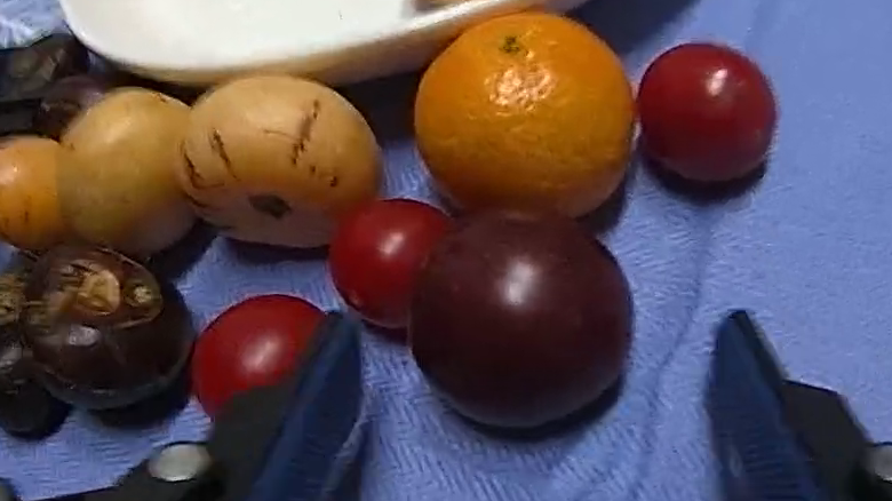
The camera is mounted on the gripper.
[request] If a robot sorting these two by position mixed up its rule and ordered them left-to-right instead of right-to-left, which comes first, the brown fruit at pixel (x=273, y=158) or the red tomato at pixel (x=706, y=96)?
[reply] the brown fruit
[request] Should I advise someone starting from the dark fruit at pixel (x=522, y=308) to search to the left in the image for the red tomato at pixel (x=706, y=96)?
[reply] no
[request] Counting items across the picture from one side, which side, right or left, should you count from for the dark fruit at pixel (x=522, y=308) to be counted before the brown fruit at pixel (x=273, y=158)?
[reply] right
